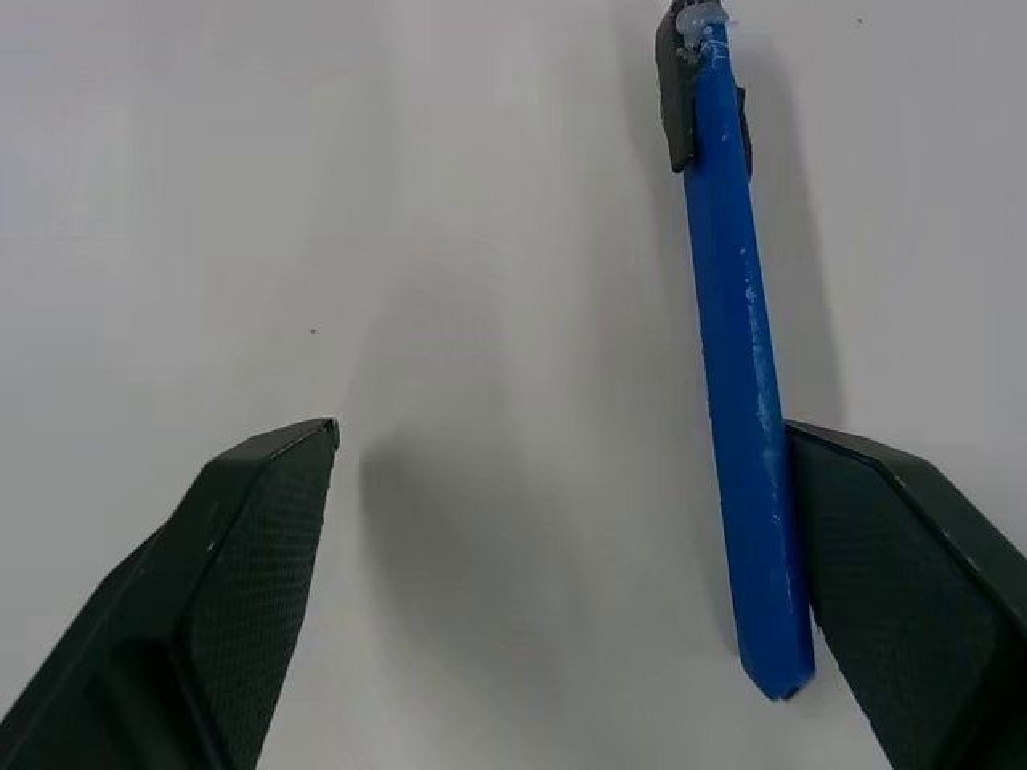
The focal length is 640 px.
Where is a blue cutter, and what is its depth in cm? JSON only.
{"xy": [737, 321], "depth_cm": 9.6}
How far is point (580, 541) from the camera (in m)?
0.10
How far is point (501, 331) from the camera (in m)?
0.11
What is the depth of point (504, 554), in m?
0.10
